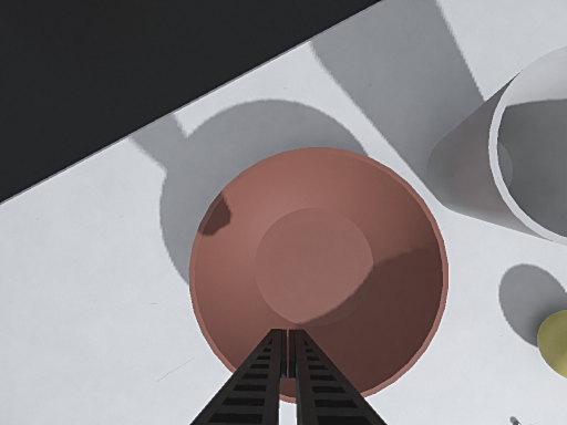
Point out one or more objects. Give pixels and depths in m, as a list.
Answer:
- cup (519, 155): 0.220 m
- bowl (321, 265): 0.230 m

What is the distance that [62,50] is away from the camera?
1148 millimetres

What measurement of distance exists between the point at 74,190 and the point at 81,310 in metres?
0.075

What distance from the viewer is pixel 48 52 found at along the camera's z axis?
1.149 metres

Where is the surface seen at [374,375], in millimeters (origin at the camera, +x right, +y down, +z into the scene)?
(49, 87, 201)

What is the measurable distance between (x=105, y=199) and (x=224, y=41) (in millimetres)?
1043

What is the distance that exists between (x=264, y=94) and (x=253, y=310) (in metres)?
0.132

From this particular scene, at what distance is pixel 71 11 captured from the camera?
1147 mm

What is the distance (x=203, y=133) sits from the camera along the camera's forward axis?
0.769 ft

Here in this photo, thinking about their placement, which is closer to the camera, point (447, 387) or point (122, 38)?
point (447, 387)

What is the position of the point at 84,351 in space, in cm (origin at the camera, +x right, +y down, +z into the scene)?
(-12.5, 8.7, 23.6)

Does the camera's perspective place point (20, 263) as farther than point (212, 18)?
No

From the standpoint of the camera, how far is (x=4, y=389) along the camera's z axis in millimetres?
237

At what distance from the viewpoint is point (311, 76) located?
233mm

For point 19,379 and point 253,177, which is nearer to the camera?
point 253,177

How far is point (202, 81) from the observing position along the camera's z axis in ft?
3.750

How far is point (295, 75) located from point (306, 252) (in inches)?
4.33

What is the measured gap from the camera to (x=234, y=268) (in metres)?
0.221
